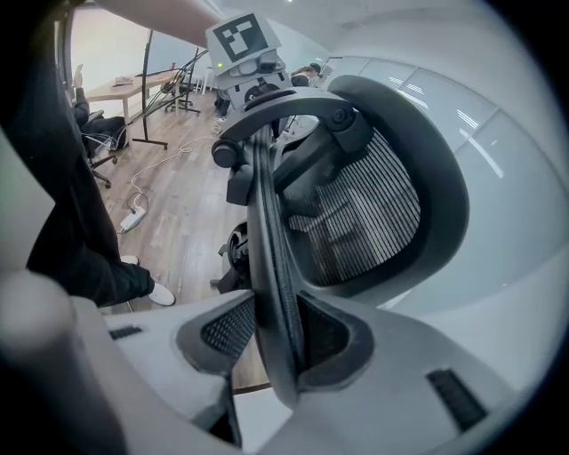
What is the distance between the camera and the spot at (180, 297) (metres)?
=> 0.689 metres.
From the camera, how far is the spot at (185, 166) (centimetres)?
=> That's 118.6 centimetres.
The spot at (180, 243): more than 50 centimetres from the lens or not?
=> yes
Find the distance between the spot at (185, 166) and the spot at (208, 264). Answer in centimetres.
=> I'd say 109.7 centimetres.
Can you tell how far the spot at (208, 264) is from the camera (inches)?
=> About 34.9 inches.
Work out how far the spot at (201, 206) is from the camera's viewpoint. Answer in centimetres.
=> About 107.7 centimetres from the camera.
